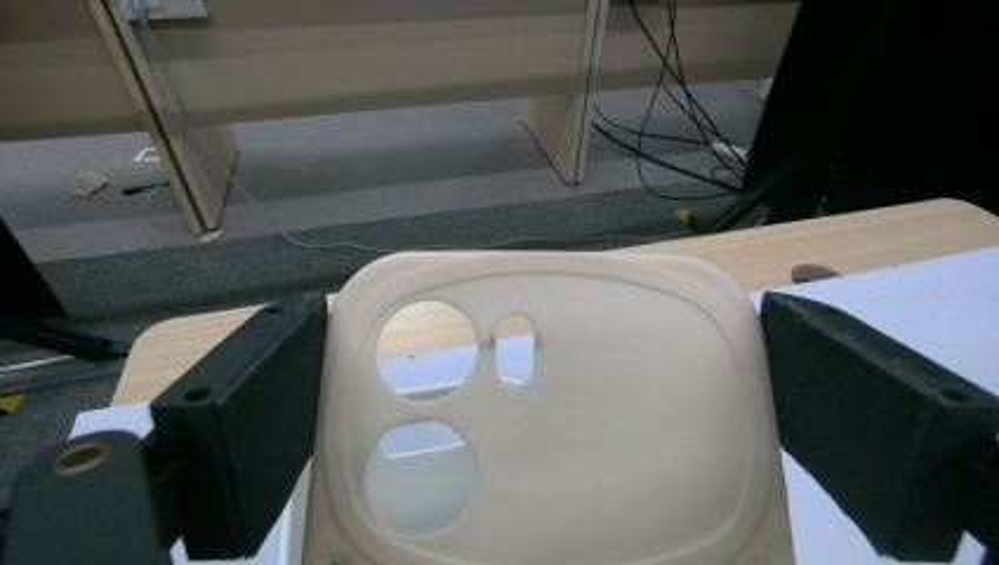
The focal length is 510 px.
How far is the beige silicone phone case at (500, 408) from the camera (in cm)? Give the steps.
Actual size ≈ 7.8 cm
Opposite edges: (321, 408), (771, 408)
Size in the image = 771 − 321 = 450 px
Distance from the camera = focal length × actual size ÷ size in the image = 510 × 7.8 ÷ 450 = 8.8 cm
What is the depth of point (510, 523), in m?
0.086
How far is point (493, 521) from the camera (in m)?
0.086
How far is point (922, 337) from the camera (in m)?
0.368
